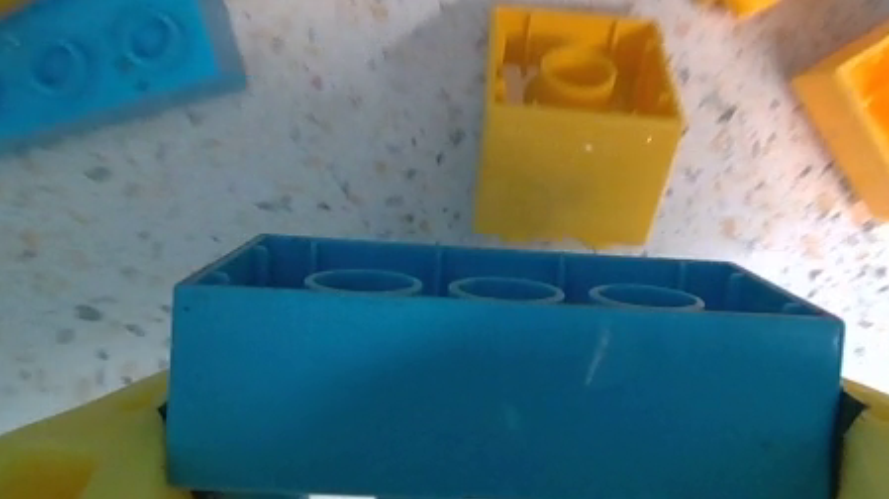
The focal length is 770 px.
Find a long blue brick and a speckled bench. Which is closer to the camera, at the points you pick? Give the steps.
Long blue brick: at (503, 387), depth ≈ 7.1 cm
Speckled bench: at (363, 179), depth ≈ 14.9 cm
Comparison: 7.1 < 14.9
Closer: long blue brick
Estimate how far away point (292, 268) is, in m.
0.10
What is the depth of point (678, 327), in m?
0.07
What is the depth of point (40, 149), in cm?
14.6
